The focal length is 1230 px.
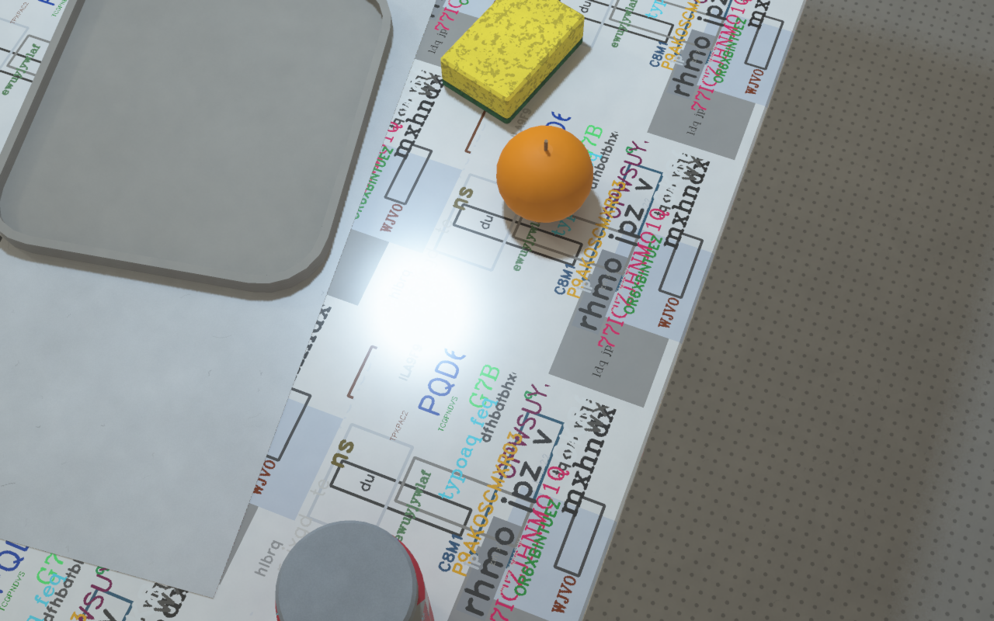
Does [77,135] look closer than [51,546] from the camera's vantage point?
No

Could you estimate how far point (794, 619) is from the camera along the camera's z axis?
4.885 feet

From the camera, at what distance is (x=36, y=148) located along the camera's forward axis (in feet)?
2.945

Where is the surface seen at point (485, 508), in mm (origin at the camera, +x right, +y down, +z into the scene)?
(-7, 125, 780)

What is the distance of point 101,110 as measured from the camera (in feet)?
2.991

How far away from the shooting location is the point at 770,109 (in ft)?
5.947

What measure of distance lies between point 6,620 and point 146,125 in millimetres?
362

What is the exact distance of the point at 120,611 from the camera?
75.4 cm

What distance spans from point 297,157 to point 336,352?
0.515ft

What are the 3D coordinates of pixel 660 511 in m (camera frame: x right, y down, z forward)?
(0.205, 0.253, 1.549)

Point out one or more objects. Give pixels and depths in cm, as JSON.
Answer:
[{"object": "sponge", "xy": [512, 53], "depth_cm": 89.6}]

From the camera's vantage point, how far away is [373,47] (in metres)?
0.934

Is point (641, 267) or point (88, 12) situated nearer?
point (641, 267)

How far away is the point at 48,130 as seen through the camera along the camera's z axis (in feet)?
2.968

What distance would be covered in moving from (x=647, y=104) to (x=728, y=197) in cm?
9.7

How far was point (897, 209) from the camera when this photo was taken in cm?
173.6

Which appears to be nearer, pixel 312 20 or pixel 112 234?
pixel 112 234

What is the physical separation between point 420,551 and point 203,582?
13.4cm
